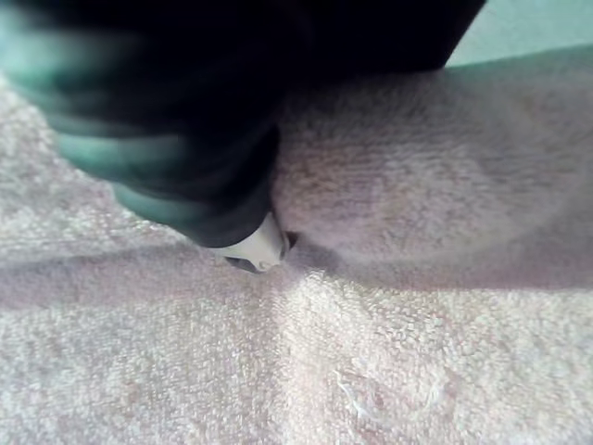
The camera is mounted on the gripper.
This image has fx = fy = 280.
Question: Could you estimate how far the spot at pixel column 536, row 72 is from the camera?
Answer: Approximately 0.078m

Question: hey which is further back, the spot at pixel column 94, row 285 or the spot at pixel column 407, row 103
Answer: The spot at pixel column 94, row 285

Question: Guess how far the towel at column 388, row 352 is from the lens.
Answer: Approximately 0.106m

Question: Estimate the distance from the camera to the spot at pixel column 119, row 216.
Answer: Approximately 0.097m

Question: Depth reading at the spot at pixel column 202, row 364?
Answer: Approximately 0.117m

Question: Please tell me the depth of the spot at pixel column 398, row 351 as seen from the camera.
Answer: Approximately 0.105m

